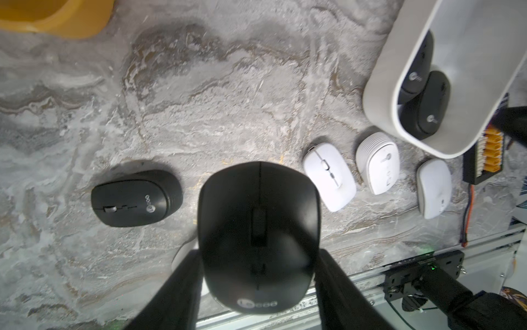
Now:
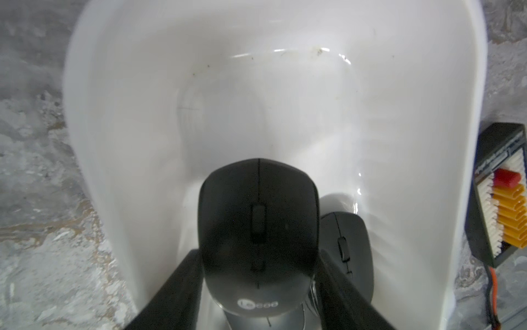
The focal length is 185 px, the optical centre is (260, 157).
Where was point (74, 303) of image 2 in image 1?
[279, 107]
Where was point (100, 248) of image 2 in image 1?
[302, 79]
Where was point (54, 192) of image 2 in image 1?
[299, 39]
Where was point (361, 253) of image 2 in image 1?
[421, 124]
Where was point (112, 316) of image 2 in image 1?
[290, 124]
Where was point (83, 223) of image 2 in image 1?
[302, 62]
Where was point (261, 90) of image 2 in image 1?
[396, 24]
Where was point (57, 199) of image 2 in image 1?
[299, 44]
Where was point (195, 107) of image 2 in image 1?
[368, 21]
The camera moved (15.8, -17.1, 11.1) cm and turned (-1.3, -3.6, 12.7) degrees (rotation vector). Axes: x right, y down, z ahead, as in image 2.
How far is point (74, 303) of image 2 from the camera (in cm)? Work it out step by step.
Same point in image 1: (279, 107)
Lens distortion: small, but non-square pixels can throw off triangulation
Estimated depth ≈ 13.1 cm
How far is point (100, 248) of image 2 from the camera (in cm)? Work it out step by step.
Same point in image 1: (302, 79)
Lens distortion: small, but non-square pixels can throw off triangulation
Estimated depth ≈ 12.6 cm
